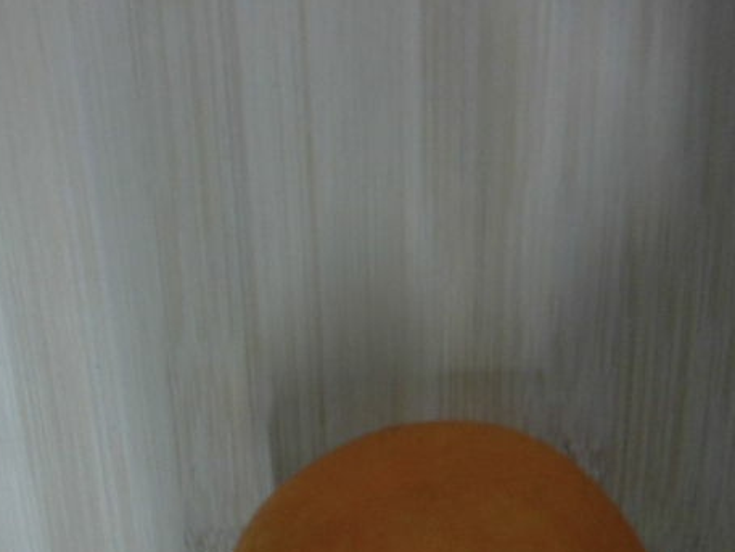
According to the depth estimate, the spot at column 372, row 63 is 14.0 cm from the camera.
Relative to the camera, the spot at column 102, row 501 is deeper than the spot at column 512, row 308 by 2.9 cm.
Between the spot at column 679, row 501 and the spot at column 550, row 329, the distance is 4.5 cm.
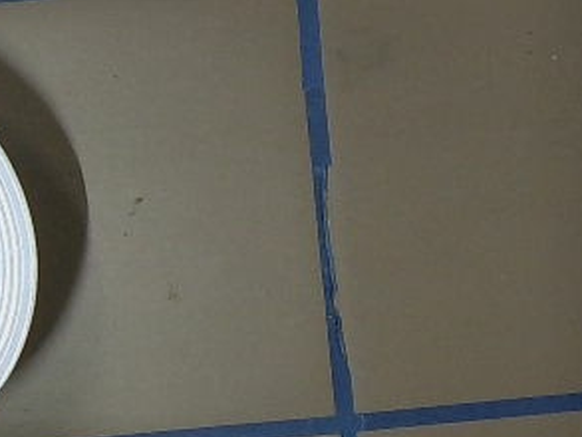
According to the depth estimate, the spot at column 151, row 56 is 45.1 cm from the camera.
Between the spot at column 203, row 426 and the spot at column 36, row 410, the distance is 8.8 cm.
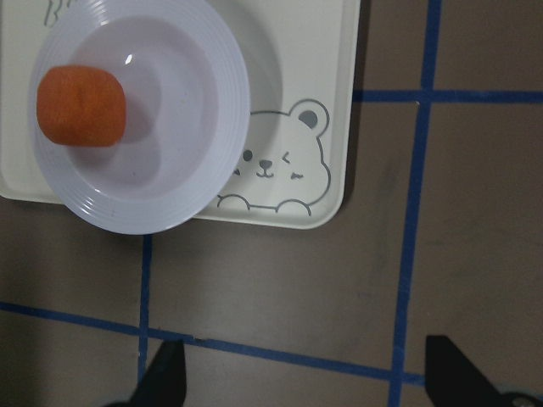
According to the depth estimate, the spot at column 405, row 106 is 31.5 cm from the camera.
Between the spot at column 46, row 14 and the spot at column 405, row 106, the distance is 36.0 cm.
